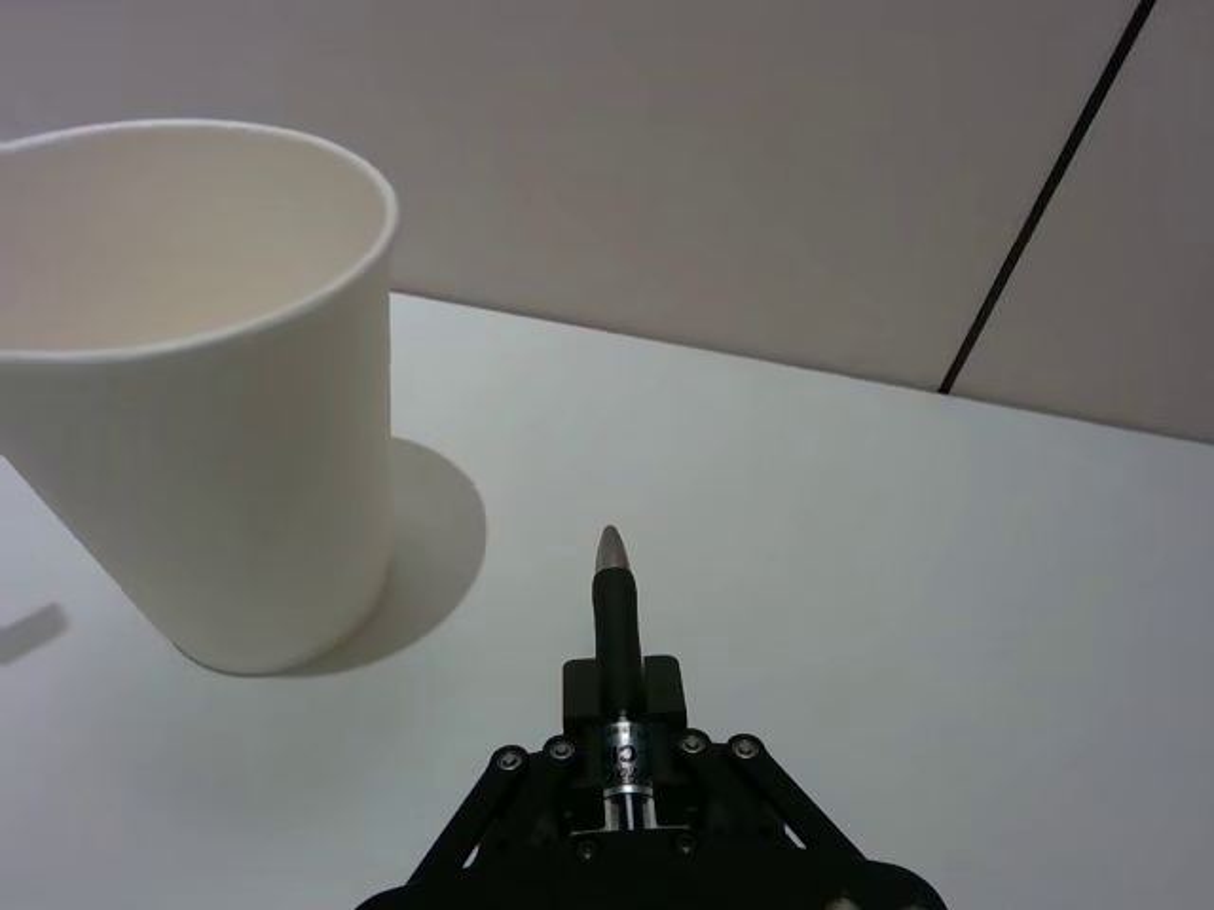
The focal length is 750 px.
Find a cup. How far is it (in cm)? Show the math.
Pixel: (196, 264)
Edge pixels: (199, 122), (199, 660)
Size in the image = 660 - 122 = 538 px
True size: about 13.6 cm
Depth = focal length * true size / size in the image = 750 * 13.6 / 538 = 19.0 cm
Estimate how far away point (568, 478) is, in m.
0.269
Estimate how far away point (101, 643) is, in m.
0.209
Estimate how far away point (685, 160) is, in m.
0.275
